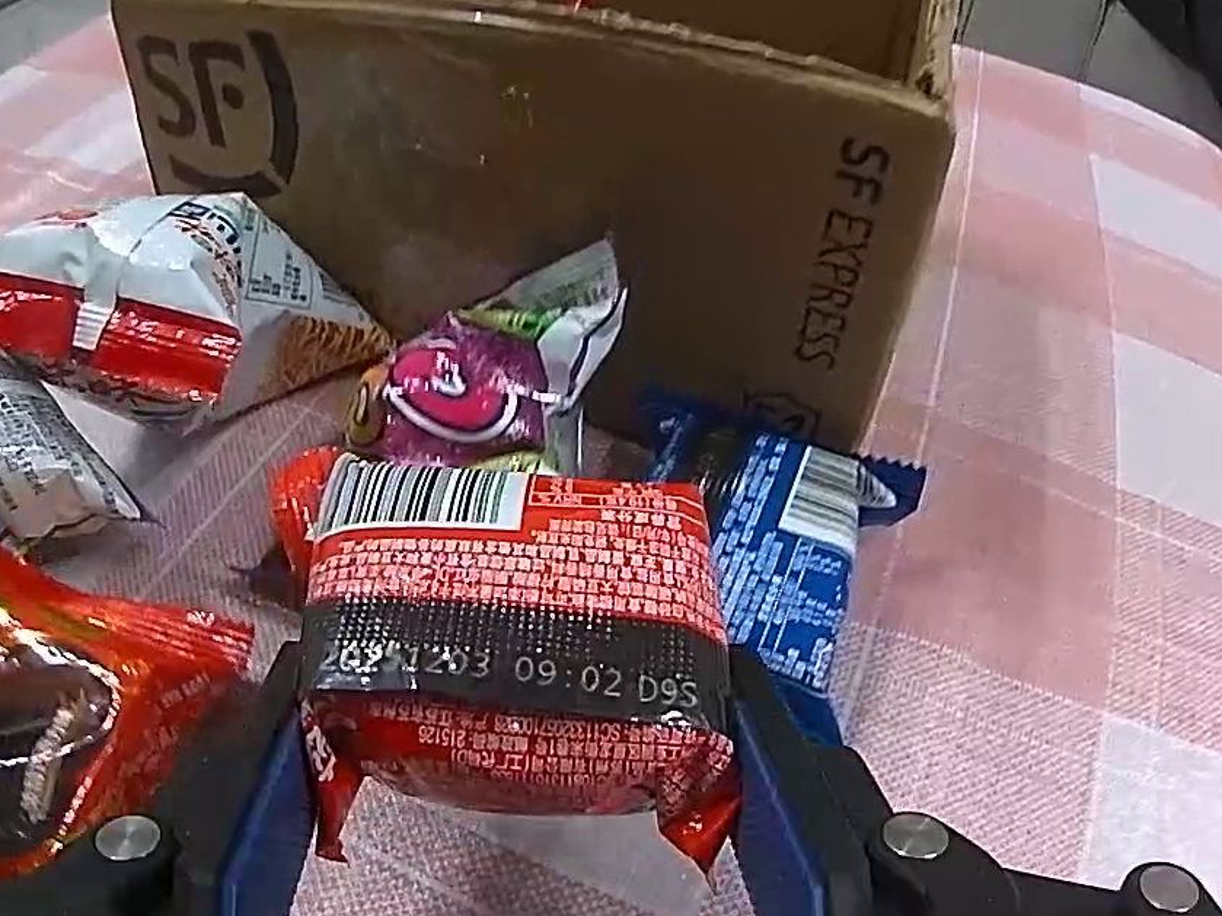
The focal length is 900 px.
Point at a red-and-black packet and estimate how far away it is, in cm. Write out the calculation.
Location: (514, 593)
Edges: (304, 656), (730, 671)
Span in pixels = sqrt((730 - 304)^2 + (671 - 656)^2) = 426 px
Real span ≈ 5.1 cm
Depth = focal length * real span / span in pixels = 900 * 5.1 / 426 = 10.8 cm
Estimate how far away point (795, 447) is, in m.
0.202
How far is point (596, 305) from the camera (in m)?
0.193
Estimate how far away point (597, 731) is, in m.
0.098
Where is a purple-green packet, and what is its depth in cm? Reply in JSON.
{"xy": [478, 374], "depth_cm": 18.7}
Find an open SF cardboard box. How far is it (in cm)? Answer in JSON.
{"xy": [551, 141], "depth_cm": 19.2}
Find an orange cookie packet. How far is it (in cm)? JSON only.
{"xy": [26, 724], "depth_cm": 14.5}
